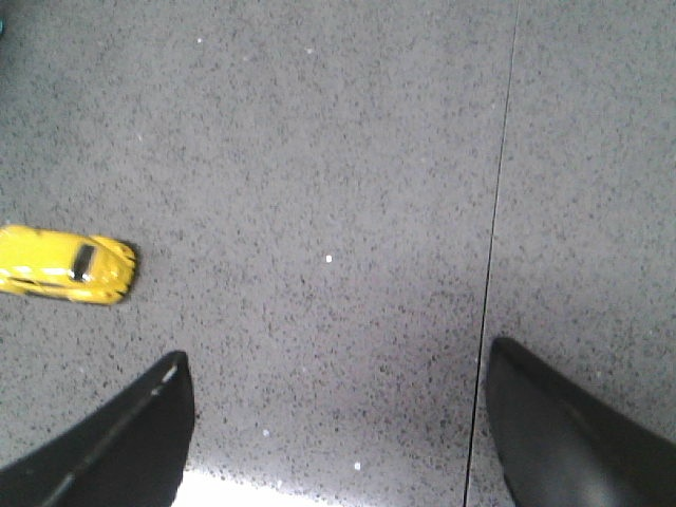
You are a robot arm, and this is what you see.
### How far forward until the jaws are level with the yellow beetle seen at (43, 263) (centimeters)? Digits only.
21.5

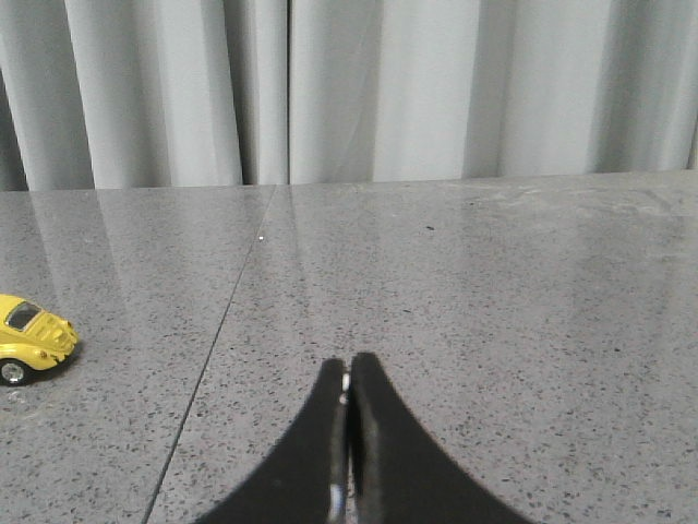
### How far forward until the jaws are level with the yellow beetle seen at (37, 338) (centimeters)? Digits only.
16.2

